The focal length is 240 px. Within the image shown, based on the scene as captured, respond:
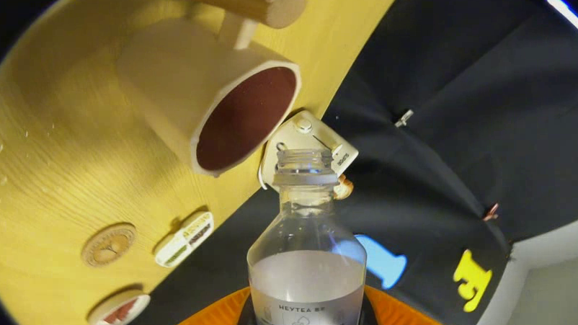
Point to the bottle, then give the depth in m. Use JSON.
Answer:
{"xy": [306, 281], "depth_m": 0.088}

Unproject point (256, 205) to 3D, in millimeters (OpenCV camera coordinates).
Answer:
(-109, 160, 758)

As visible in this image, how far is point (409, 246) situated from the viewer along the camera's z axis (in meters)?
0.80

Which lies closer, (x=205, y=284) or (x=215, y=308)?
(x=215, y=308)

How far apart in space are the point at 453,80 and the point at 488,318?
149.3 centimetres

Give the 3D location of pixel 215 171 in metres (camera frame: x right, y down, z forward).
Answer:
(-0.037, 0.005, 0.116)

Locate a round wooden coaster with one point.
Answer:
(109,244)

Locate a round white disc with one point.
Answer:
(119, 311)

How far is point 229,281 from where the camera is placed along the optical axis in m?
0.62

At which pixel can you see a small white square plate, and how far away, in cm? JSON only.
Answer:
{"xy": [306, 137], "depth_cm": 45.7}

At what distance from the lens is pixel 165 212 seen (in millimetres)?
307

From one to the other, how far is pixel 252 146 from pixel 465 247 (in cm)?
123.3

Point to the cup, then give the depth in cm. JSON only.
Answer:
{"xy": [205, 101], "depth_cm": 7.5}

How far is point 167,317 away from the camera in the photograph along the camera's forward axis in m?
0.51

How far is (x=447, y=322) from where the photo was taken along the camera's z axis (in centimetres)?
63.7

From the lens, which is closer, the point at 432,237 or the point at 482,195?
the point at 432,237

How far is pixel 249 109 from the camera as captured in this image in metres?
0.14

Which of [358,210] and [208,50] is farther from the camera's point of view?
[358,210]

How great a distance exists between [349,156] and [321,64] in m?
0.22

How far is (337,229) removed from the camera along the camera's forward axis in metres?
0.10

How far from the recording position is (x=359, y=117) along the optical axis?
108.8cm

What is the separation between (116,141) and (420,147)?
1228 mm
